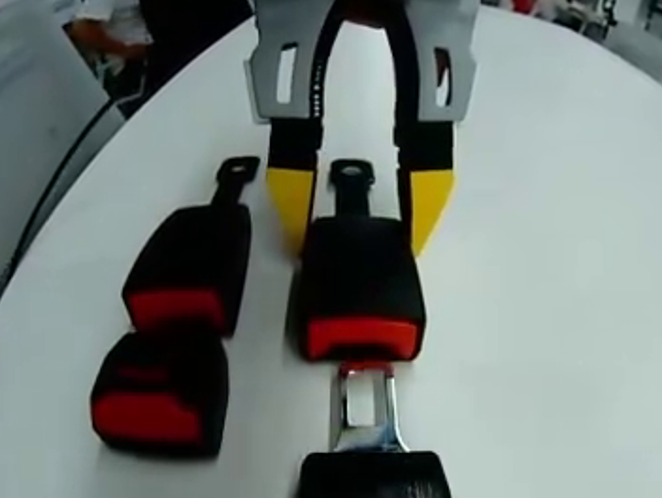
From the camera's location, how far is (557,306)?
19.4cm

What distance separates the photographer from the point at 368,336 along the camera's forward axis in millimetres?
156

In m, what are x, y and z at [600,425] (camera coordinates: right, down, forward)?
(0.127, 0.076, 0.143)

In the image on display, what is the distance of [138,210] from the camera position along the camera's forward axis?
25.5 cm

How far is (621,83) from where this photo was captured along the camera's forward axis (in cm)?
66.7

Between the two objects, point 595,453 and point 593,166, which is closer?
point 595,453

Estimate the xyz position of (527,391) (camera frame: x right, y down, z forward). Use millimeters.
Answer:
(89, 61, 157)

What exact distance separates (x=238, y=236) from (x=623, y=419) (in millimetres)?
210

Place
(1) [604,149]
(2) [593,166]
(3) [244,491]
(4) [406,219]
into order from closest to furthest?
1. (3) [244,491]
2. (4) [406,219]
3. (2) [593,166]
4. (1) [604,149]

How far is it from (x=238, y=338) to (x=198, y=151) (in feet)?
0.624

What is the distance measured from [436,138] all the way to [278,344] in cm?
11.9

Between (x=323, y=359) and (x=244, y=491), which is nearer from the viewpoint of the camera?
(x=244, y=491)

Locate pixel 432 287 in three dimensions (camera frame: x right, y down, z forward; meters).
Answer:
(0.052, 0.019, 0.202)

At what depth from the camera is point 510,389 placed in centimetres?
15.8

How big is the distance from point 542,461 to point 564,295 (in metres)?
0.104

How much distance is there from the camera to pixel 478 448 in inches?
5.48

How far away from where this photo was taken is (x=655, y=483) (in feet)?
0.385

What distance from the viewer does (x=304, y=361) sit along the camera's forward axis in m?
0.170

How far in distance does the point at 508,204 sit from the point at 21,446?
0.325m

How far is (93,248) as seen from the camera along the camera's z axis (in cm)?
23.0

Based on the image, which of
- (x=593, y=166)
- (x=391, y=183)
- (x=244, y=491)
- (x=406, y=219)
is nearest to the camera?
(x=244, y=491)

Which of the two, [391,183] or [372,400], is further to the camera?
[391,183]

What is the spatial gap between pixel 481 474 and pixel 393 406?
4.6 cm
